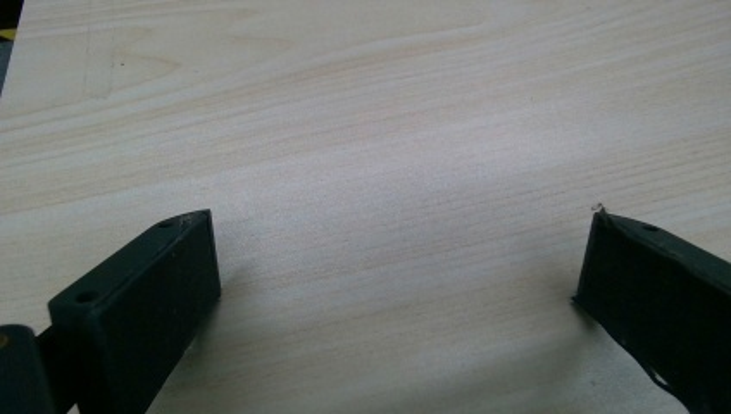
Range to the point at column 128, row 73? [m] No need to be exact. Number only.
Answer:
0.14
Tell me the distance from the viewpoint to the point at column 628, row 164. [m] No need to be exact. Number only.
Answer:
0.12
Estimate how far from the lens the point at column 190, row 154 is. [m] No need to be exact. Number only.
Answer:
0.12
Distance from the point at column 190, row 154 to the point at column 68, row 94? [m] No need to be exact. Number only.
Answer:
0.06
